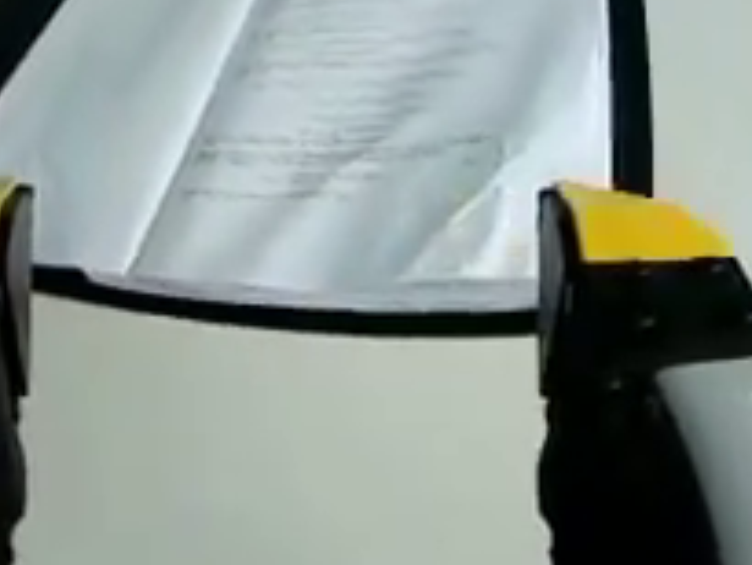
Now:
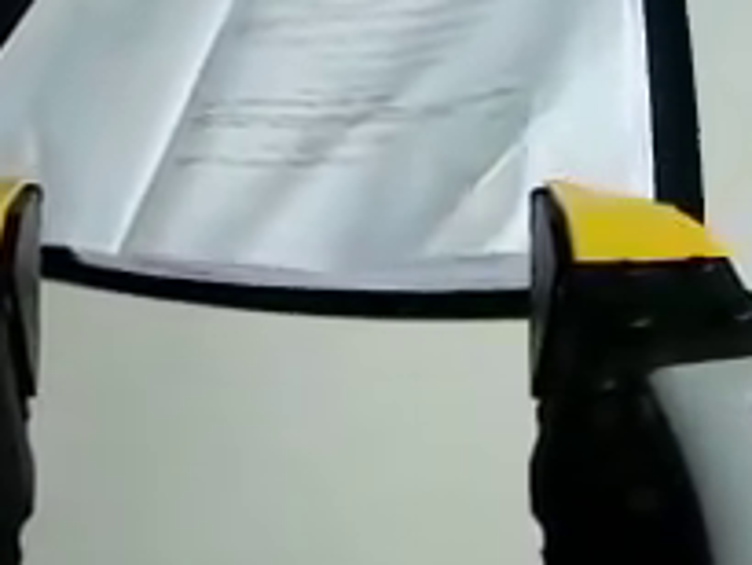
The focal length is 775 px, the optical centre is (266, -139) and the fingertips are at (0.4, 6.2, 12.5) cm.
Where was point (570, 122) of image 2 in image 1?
[539, 167]
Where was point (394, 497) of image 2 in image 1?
[382, 495]
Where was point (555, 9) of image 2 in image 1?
[530, 63]
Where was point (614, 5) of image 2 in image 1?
[583, 61]
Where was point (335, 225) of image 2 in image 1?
[327, 252]
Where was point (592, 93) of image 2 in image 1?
[559, 141]
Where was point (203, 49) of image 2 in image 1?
[205, 90]
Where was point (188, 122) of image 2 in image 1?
[191, 158]
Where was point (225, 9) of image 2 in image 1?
[226, 52]
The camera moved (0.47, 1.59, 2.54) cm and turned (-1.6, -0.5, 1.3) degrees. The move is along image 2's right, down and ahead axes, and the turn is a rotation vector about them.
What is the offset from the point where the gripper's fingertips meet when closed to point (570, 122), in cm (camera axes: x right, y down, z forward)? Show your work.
Match in image 1: (539, 167)
Lens distortion: too large to triangulate
Depth ≈ 21.5 cm
Right of the camera ≈ 9.3 cm
Down from the camera ≈ 8.0 cm
Offset = (right, down, depth) - fingertips = (9.3, 8.0, 21.5) - (0.4, 6.2, 12.5) = (8.9, 1.8, 9.0) cm
Is that point where the fingertips would close? no
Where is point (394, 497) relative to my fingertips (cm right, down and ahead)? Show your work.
Match in image 1: (382, 495)
Lens distortion: too large to triangulate
Depth ≈ 15.1 cm
Right of the camera ≈ 3.4 cm
Down from the camera ≈ 16.8 cm
Offset = (right, down, depth) - fingertips = (3.4, 16.8, 15.1) - (0.4, 6.2, 12.5) = (3.0, 10.6, 2.6) cm
Is that point where the fingertips would close? no
